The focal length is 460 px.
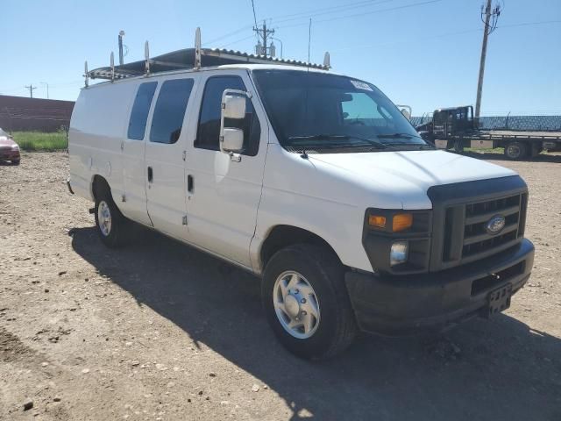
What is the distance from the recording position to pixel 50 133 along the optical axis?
31641 millimetres

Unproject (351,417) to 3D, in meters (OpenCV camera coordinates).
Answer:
(0.46, 1.32, 2.92)

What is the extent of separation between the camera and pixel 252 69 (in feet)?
13.0

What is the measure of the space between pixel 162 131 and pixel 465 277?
333 cm

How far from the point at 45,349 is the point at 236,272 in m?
2.33

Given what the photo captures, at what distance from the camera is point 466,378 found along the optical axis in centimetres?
340

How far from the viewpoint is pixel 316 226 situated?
10.6ft

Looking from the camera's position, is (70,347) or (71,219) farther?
(71,219)

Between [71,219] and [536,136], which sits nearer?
[71,219]

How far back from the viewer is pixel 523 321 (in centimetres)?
432

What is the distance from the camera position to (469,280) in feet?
10.1

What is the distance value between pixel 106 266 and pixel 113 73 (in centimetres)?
268

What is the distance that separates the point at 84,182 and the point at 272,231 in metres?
4.15

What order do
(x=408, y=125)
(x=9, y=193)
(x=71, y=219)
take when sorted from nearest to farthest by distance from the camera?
1. (x=408, y=125)
2. (x=71, y=219)
3. (x=9, y=193)

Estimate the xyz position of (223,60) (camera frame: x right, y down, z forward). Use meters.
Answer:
(-0.63, -1.69, 5.14)

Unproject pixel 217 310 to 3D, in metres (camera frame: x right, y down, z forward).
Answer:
(-0.61, 0.98, 4.47)

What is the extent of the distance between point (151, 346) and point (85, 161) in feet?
12.5

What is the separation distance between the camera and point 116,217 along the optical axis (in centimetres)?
612

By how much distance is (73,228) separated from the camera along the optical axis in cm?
743

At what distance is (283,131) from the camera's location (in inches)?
143

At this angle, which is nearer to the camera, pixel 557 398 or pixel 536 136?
pixel 557 398

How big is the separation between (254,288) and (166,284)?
1.00m

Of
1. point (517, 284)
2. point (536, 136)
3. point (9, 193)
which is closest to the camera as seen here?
point (517, 284)
